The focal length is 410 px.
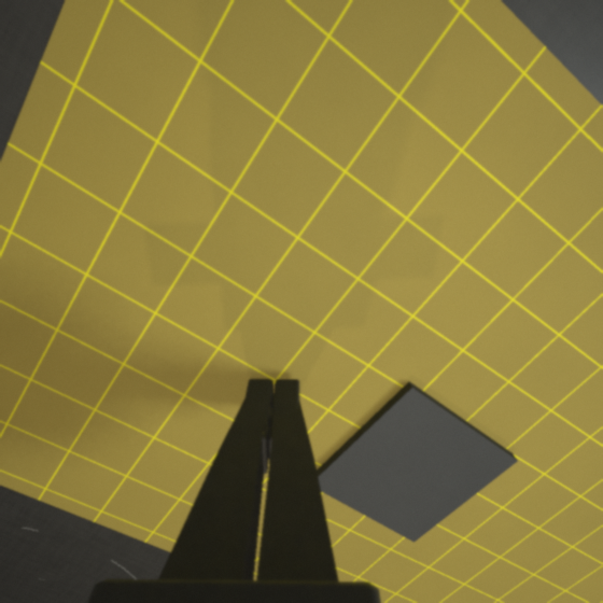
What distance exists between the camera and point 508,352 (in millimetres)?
150

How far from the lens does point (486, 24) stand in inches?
4.23

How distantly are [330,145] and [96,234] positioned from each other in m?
0.077

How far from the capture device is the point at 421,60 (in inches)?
4.35

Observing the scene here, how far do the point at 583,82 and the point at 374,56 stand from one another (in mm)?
60

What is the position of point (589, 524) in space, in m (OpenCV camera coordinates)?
(0.135, 0.104, 0.190)

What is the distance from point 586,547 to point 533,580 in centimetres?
3.2

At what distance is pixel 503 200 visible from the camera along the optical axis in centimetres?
12.7

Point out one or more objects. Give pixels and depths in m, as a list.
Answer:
- tile (412, 464): 0.165 m

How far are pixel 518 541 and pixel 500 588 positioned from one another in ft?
0.118

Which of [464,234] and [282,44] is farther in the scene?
[464,234]

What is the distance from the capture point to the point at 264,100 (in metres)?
0.113

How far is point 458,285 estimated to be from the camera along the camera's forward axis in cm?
13.8

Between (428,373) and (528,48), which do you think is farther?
(428,373)

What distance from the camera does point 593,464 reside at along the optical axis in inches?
6.87

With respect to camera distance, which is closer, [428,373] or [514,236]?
[514,236]

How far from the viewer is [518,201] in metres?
0.127

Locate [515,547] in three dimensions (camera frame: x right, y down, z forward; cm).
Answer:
(10.2, 11.8, 19.5)
